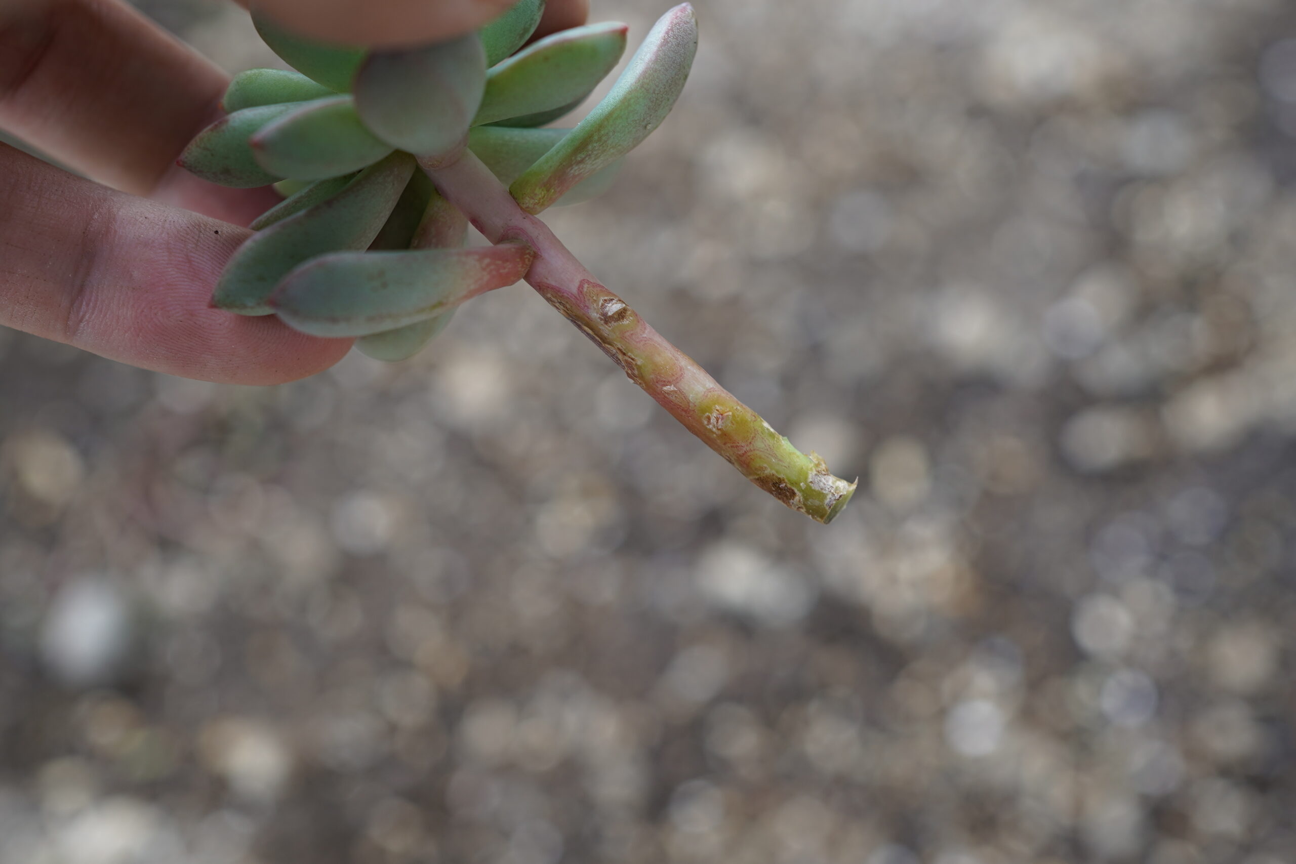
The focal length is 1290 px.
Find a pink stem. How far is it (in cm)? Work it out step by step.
Location: (644, 348)
Edges: (422, 166), (831, 516)
Size in the image = sqrt((831 - 422)**2 + (516 - 166)**2) = 538 px
Actual size ~ 5.2 cm
Distance = focal length * actual size / size in the image = 1290 * 5.2 / 538 = 12.5 cm
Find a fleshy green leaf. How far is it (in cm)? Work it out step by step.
Location: (392, 288)
Edges: (272, 306), (529, 262)
Size in the image = sqrt((529 - 272)**2 + (306 - 262)**2) = 261 px
Actual size ~ 2.3 cm
Distance = focal length * actual size / size in the image = 1290 * 2.3 / 261 = 11.4 cm
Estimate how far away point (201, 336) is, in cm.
14.4
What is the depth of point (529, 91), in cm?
12.3
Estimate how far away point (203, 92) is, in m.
0.18
